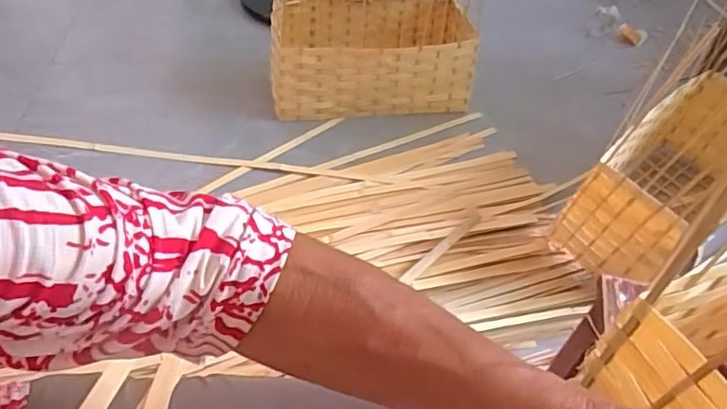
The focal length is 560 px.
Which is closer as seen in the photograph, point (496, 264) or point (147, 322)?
point (147, 322)

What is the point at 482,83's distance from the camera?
1.349 metres

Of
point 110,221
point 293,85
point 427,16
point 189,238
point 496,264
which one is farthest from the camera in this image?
point 427,16

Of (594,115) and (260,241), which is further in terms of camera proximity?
(594,115)

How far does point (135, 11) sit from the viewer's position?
1.483 m

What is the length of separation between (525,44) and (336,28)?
67.0cm

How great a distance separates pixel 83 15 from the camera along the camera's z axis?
4.897ft

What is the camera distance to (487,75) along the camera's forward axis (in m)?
1.366

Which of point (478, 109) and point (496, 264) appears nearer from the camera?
point (496, 264)

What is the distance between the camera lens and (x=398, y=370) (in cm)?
26.8

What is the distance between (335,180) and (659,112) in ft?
2.018

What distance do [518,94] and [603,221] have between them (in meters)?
0.543

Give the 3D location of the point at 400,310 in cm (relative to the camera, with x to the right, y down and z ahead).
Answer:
(1.8, 5.2, 28.0)

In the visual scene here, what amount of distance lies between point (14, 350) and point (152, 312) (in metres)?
0.061

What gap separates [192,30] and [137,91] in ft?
0.802

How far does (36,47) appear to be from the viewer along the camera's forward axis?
1493 mm

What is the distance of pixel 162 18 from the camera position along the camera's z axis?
149.6 cm

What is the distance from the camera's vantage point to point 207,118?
1283 mm

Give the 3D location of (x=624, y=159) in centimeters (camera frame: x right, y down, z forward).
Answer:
(49.6, -8.7, 108.6)

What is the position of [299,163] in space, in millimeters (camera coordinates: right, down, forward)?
(-133, -85, 1156)

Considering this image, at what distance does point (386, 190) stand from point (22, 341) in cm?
87.4

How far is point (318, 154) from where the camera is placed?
1.167m

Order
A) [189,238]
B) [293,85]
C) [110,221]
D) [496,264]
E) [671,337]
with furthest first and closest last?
[293,85] → [496,264] → [671,337] → [189,238] → [110,221]
